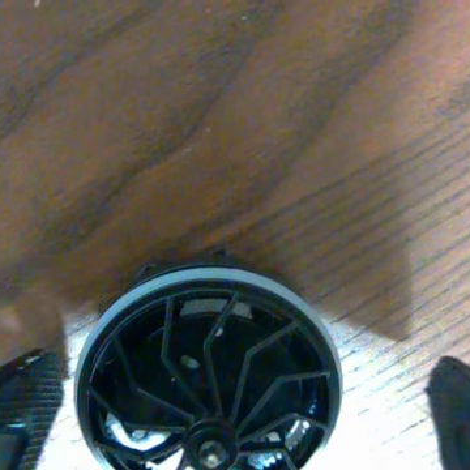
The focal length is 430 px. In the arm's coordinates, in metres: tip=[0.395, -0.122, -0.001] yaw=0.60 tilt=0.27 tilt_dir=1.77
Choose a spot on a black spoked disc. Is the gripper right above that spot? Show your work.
Black spoked disc: at (206, 353)
Spot straight below the gripper: (239, 388)
Offset right in the image ≈ -0.007 m
Offset up in the image ≈ 0.016 m
Image right, in the arm's axes = (cos(yaw), sin(yaw)) = (cos(0.60), sin(0.60)) = (0.825, 0.565)
Image up, in the arm's axes = (-sin(yaw), cos(yaw)) = (-0.565, 0.825)
Move = offset right × image right + offset up × image up = -0.007 × (0.825, 0.565) + 0.016 × (-0.565, 0.825) = (-0.015, 0.009) m
New position = tip + move = (0.395, -0.122) + (-0.015, 0.009) = (0.380, -0.113) m
Distance to move = √((-0.015)² + 0.009²) = 0.017 m
Lined up (within 0.02 m)? 0.017 < 0.02, so yes
